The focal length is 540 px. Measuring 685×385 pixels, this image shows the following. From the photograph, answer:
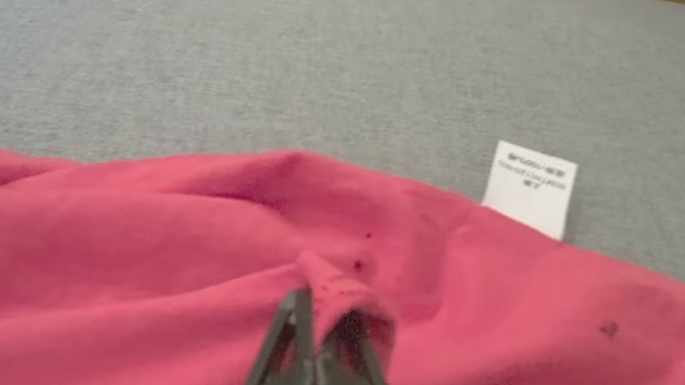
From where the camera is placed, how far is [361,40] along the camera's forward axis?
0.23 meters

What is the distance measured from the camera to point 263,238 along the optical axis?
0.13 metres

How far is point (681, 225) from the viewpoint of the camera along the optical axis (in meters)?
0.18

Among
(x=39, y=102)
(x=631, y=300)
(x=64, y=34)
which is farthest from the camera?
(x=64, y=34)

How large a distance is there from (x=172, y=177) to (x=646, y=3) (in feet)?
0.99

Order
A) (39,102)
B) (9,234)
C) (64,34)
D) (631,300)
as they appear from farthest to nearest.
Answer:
(64,34), (39,102), (631,300), (9,234)

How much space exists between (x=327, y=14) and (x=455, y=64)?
60mm

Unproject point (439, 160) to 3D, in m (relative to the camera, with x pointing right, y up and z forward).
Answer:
(0.033, 0.010, 0.187)

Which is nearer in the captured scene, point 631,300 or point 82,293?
point 82,293

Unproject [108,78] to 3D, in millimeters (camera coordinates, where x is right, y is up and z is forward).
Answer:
(-83, 40, 191)

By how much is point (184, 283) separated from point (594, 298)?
102mm

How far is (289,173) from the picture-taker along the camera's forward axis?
0.468ft

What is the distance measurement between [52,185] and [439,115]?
13.2 cm

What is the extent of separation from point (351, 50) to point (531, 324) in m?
0.14

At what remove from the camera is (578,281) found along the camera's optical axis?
0.463ft

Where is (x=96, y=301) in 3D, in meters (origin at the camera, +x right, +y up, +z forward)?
(-0.056, -0.025, 0.118)

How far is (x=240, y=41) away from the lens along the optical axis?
219 mm

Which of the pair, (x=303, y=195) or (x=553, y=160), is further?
(x=553, y=160)

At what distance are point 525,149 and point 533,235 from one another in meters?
0.05

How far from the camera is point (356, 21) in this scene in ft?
0.80

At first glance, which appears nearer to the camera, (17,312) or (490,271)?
(17,312)

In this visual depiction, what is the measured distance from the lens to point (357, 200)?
14.4 centimetres

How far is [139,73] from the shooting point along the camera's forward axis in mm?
195
